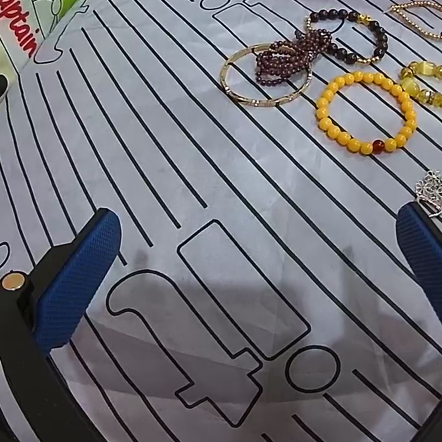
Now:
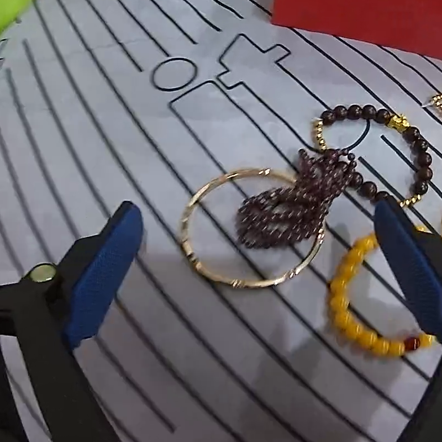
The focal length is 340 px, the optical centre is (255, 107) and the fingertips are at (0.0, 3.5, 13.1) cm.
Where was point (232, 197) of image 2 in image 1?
[253, 59]
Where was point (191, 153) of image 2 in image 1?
[227, 40]
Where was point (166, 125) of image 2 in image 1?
[211, 27]
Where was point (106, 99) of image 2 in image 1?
[171, 17]
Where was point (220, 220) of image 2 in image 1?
[245, 71]
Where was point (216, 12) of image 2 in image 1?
out of view
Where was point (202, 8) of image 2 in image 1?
out of view
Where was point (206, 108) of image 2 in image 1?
[236, 16]
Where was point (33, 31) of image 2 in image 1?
out of view
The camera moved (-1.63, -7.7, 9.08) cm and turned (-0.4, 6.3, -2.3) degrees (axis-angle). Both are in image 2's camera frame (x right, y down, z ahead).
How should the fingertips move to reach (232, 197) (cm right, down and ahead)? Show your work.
Match in image 1: (253, 59)
Lens distortion: small
Without the rotation = (253, 59) rotated by (0.4, -6.3, 2.3) degrees = (217, 55)
Disparity in y = 55 - 197 = -142 px
Pixels from centre = 55 - 107 = -52 px
Depth = (focal length · move down - pixels from centre · move ahead) / disparity = (340 · (-7.7) - (-52) · 9.08) / (-142) = (-2618 - (-472.16)) / (-142) = -2145.84 / (-142) = 15.1 cm
Right of the camera = (x - centre x) · depth / focal length = (232 - 255) · 15.1 / 340 = -1.0 cm
Down from the camera = (y - centre y) · depth / focal length = (197 - 107) · 15.1 / 340 = 4.0 cm
From the fingertips = (right, down, depth) - fingertips = (-1.0, 4.0, 15.1) - (0.0, 3.5, 13.1) = (-1.0, 0.5, 2.0) cm
Would the fingertips close on that exact spot? no
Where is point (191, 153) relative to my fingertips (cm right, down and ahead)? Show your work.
Match in image 1: (227, 40)
Lens distortion: small
Without the rotation = (227, 40) rotated by (0.4, -6.3, 2.3) degrees = (192, 35)
Disparity in y = 35 - 153 = -118 px
Pixels from centre = 35 - 107 = -72 px
Depth = (focal length · move down - pixels from centre · move ahead) / disparity = (340 · (-7.7) - (-72) · 9.08) / (-118) = (-2618 - (-653.76)) / (-118) = -1964.24 / (-118) = 16.6 cm
Right of the camera = (x - centre x) · depth / focal length = (191 - 255) · 16.6 / 340 = -3.1 cm
Down from the camera = (y - centre y) · depth / focal length = (153 - 107) · 16.6 / 340 = 2.2 cm
From the fingertips = (right, down, depth) - fingertips = (-3.1, 2.2, 16.6) - (0.0, 3.5, 13.1) = (-3.1, -1.3, 3.5) cm
Would the fingertips close on that exact spot? no
